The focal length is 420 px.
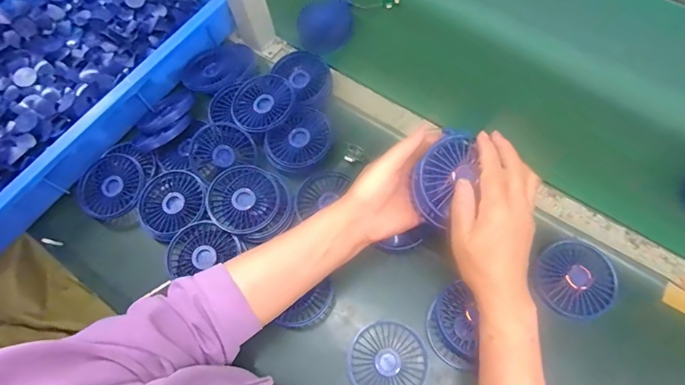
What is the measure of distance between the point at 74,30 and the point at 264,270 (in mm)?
527

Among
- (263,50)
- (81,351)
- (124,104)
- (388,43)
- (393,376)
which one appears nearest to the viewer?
(81,351)

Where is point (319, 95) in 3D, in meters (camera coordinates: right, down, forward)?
(-0.032, -0.134, 0.577)

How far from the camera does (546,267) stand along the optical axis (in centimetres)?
47.8

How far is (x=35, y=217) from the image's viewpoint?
54.4 centimetres

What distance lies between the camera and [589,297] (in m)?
0.465

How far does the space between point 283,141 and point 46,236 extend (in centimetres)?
34.2

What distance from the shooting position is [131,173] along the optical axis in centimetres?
55.3

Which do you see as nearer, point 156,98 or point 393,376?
point 393,376

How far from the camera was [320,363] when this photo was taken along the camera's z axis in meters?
0.468

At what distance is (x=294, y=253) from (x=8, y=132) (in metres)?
0.446

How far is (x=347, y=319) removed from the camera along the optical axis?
48.6 centimetres

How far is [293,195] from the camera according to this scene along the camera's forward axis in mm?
535

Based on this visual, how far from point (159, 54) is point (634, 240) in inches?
24.90

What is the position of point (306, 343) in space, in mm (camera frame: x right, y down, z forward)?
(-42, 175, 482)

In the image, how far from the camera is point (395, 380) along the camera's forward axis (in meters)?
0.455

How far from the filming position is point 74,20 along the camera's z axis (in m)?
0.671

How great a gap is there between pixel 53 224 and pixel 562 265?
648 millimetres

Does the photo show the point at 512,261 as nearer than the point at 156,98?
Yes

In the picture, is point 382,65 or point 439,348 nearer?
point 439,348

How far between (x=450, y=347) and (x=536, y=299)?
0.113 m

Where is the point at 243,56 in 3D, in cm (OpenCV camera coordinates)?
(-14.3, -19.7, 60.2)

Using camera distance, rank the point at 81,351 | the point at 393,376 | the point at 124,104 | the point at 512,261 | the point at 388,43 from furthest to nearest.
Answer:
the point at 388,43 > the point at 124,104 > the point at 393,376 > the point at 512,261 > the point at 81,351
